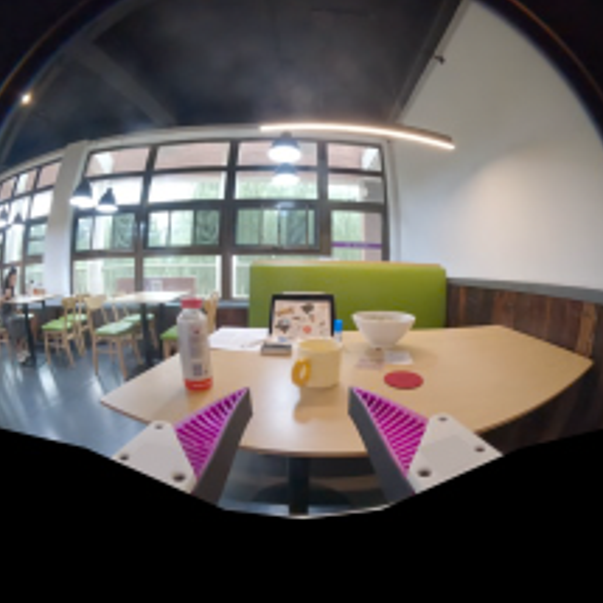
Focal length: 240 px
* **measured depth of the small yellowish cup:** 46 centimetres
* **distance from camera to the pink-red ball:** Not in frame
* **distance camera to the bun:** No bun in this image
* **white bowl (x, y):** column 385, row 332
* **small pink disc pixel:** column 405, row 380
